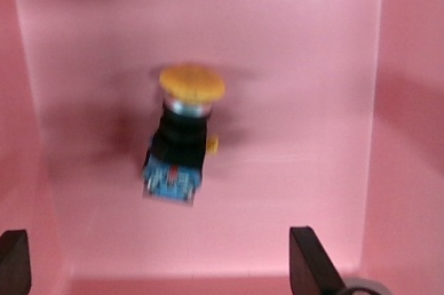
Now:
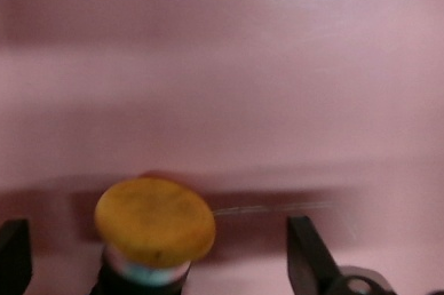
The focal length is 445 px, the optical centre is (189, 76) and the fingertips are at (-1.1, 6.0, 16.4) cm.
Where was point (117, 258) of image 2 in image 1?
[172, 103]
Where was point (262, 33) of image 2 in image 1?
out of view
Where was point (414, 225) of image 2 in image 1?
[341, 104]
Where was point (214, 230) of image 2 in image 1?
[224, 90]
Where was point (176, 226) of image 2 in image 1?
[205, 84]
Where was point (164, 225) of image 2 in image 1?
[197, 87]
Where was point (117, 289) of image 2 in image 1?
[173, 119]
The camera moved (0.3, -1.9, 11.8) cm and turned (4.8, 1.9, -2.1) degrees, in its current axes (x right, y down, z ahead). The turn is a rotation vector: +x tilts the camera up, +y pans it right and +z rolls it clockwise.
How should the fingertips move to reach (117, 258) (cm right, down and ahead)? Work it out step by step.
Same point in image 1: (172, 103)
Lens distortion: small
Without the rotation = (172, 103) rotated by (-4.8, -1.9, 2.1) degrees = (155, 140)
Disparity in y = 140 - 258 = -118 px
Pixels from centre = 140 - 76 = 64 px
Depth = (focal length * move down - pixels from centre * move ahead) / disparity = (445 * (-1.9) - 64 * 11.8) / (-118) = (-845.5 - 755.2) / (-118) = -1600.7 / (-118) = 13.6 cm
Right of the camera = (x - centre x) * depth / focal length = (117 - 189) * 13.6 / 445 = -2.2 cm
Down from the camera = (y - centre y) * depth / focal length = (258 - 76) * 13.6 / 445 = 5.6 cm
Offset = (right, down, depth) - fingertips = (-2.2, 5.6, 13.6) - (-1.1, 6.0, 16.4) = (-1.1, -0.4, -2.8) cm
Would the fingertips close on that exact spot? maybe
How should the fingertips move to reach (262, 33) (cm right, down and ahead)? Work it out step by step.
Same point in image 1: out of view, so can't triangulate
Estimated depth: about 15.0 cm
Right of the camera = (x - centre x) * depth / focal length = (262 - 189) * 15.0 / 445 = 2.5 cm
Down from the camera = (y - centre y) * depth / focal length = (33 - 76) * 15.0 / 445 = -1.4 cm
Offset = (right, down, depth) - fingertips = (2.5, -1.4, 15.0) - (-1.1, 6.0, 16.4) = (3.6, -7.4, -1.4) cm
Would the fingertips close on that exact spot? no
